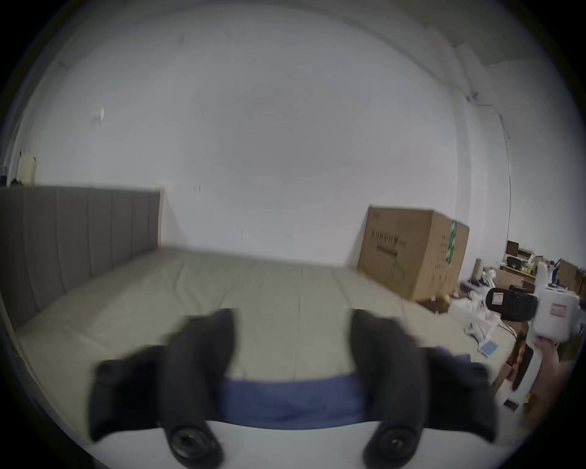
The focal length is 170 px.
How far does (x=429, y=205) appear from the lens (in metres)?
1.403

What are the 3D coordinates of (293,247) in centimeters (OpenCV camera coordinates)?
(-0.1, 8.5, 121.2)

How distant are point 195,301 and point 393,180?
1578 millimetres

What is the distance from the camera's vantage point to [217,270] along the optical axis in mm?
808

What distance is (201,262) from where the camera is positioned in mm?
866

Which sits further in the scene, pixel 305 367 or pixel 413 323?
pixel 413 323

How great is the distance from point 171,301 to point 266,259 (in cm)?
74.2

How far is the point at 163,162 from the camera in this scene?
3.016 ft

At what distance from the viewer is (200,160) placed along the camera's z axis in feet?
3.239

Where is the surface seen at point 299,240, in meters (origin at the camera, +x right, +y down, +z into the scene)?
(0.042, 0.038, 1.214)

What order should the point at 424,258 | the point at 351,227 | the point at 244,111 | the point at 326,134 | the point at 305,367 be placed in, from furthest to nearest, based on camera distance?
the point at 351,227
the point at 326,134
the point at 244,111
the point at 424,258
the point at 305,367

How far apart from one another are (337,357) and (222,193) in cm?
107.9

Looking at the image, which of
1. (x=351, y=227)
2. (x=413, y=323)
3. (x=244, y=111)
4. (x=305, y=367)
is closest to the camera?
(x=305, y=367)

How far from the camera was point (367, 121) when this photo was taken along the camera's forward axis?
1.139 metres

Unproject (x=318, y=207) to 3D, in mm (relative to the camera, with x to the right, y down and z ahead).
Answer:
(177, -198, 1199)

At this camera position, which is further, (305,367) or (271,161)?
(271,161)

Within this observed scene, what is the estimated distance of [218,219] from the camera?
108.2 centimetres

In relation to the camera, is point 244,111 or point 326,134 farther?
point 326,134

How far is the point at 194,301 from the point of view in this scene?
50.4 cm

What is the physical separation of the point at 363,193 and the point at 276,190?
2.188 ft

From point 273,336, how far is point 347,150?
1.257 metres

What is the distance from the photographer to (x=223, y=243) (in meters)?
1.113

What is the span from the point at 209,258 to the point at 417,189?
180.9 cm
